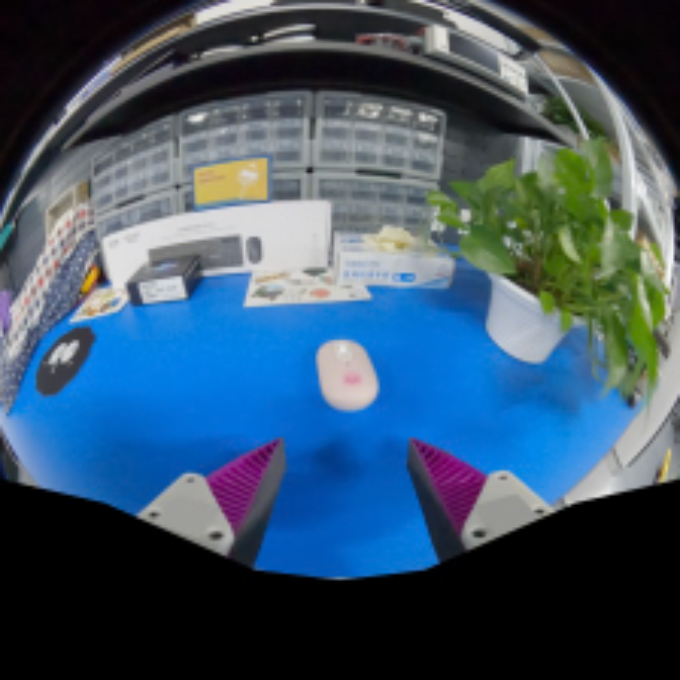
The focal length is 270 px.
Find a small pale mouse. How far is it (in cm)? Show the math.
Position in the image: (347, 380)
Endpoints: (319, 384), (371, 367)
Size in the image = sqrt((371 - 319)**2 + (384 - 367)**2) = 55 px
Physical size ~ 5.6 cm
Depth = focal length * physical size / size in the image = 270 * 5.6 / 55 = 27.5 cm
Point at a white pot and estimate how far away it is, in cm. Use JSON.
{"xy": [514, 323], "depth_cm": 31.4}
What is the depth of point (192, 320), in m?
0.38
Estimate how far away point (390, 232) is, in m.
0.45
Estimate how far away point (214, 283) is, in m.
0.47
